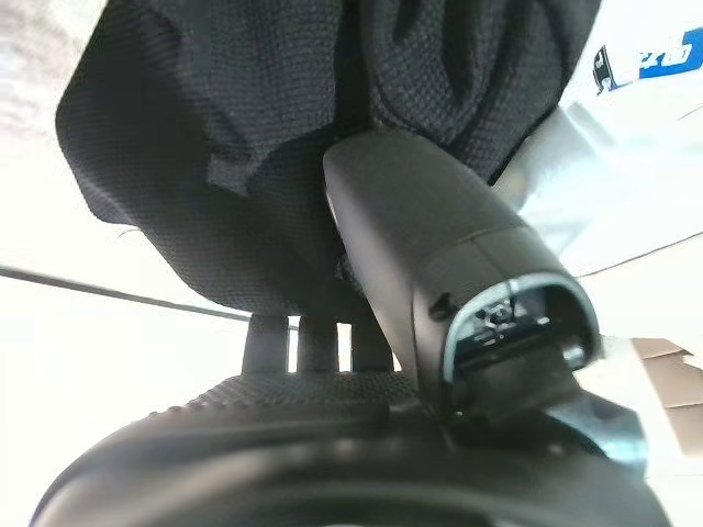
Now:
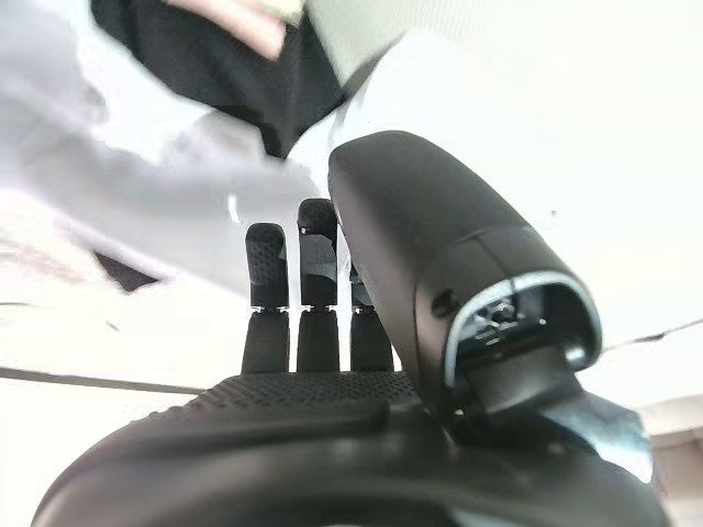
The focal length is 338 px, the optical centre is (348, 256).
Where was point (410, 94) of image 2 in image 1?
out of view
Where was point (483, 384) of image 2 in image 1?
on the gripper
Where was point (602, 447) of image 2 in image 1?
on the gripper
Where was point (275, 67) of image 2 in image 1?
out of view
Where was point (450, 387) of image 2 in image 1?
on the gripper
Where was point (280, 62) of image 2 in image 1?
out of view
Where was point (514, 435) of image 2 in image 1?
on the gripper
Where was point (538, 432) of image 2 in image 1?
on the gripper
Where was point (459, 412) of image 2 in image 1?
on the gripper
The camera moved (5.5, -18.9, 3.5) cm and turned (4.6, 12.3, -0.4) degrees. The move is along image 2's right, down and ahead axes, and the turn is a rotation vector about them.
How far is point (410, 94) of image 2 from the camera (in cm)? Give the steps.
Same point in image 1: out of view, so can't triangulate
Estimated depth ≈ 16.4 cm
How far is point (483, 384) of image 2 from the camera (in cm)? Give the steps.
Same point in image 1: it moves with the camera, so can't triangulate
Estimated depth ≈ 4.7 cm
